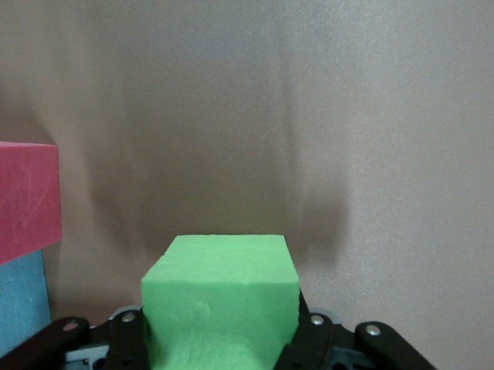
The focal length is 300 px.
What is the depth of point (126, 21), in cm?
16.0
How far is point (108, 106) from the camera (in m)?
0.168
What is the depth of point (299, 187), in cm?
15.9
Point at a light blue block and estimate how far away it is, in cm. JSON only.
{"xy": [25, 308], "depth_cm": 17.5}
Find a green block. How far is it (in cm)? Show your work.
Pixel: (220, 294)
Endpoints: (143, 302), (298, 302)
Apparent size = 298 - 143 = 155 px
Actual size ~ 5.6 cm
Depth = focal length * actual size / apparent size = 300 * 5.6 / 155 = 10.8 cm
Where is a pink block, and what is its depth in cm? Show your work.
Pixel: (29, 188)
Endpoints: (30, 143), (30, 252)
Apparent size = 252 - 143 = 109 px
Actual size ~ 5.9 cm
Depth = focal length * actual size / apparent size = 300 * 5.9 / 109 = 16.2 cm
